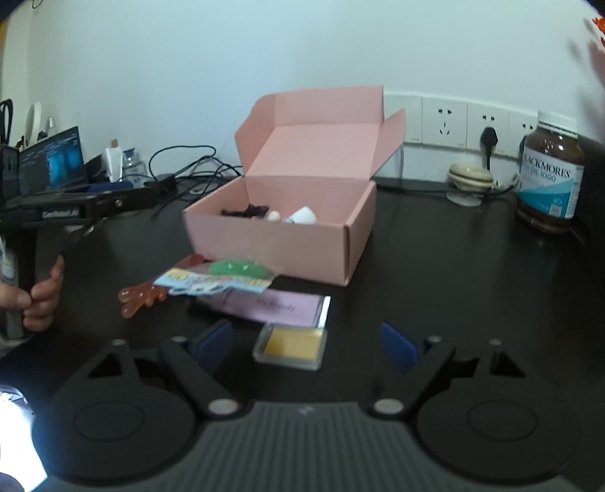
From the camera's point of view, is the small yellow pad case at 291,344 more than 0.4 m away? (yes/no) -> No.
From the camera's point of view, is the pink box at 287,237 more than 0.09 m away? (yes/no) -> Yes.
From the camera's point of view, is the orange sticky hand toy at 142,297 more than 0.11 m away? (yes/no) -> Yes.
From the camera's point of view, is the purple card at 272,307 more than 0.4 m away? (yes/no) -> No.
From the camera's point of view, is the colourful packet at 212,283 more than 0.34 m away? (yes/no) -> No.
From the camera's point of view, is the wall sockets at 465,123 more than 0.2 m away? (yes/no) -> Yes.
